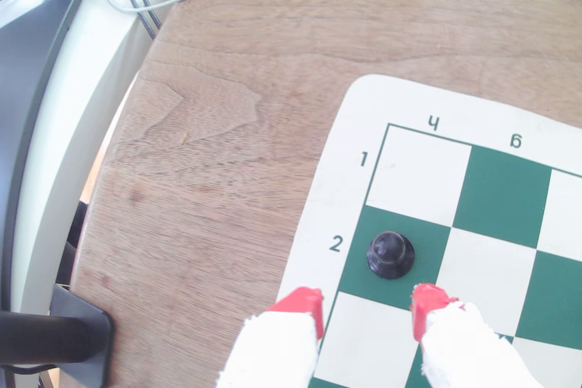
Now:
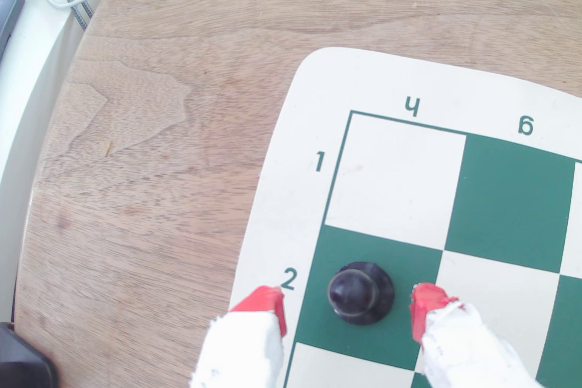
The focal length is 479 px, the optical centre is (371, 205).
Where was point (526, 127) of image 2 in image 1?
[516, 142]
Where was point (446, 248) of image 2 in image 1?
[454, 225]
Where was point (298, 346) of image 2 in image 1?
[340, 294]
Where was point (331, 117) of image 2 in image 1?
[373, 127]
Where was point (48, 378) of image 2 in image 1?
[106, 330]
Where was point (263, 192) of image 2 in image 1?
[319, 179]
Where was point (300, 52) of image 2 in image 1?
[350, 76]
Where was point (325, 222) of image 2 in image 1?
[366, 203]
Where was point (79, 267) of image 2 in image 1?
[151, 233]
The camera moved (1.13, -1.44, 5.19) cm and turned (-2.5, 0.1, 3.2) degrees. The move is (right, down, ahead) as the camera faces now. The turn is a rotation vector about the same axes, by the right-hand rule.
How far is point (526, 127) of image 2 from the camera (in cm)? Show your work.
Same point in image 1: (516, 142)
Lens distortion: too large to triangulate
Depth by eye ≈ 14.2 cm
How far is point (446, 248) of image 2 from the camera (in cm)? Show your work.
Same point in image 1: (454, 225)
Lens distortion: small
Without the rotation = (454, 225) rotated by (2.5, -0.1, -3.2) degrees = (453, 199)
Parallax in y = 199 − 248 = -49 px
Pixels from centre = 199 − 205 = -6 px
Depth = (focal length × move down − pixels from centre × move ahead) ÷ parallax = (479 × (-1.44) − (-6) × 5.19) ÷ (-49) = (-689.76 − (-31.14)) ÷ (-49) = -658.62 ÷ (-49) = 13.4 cm
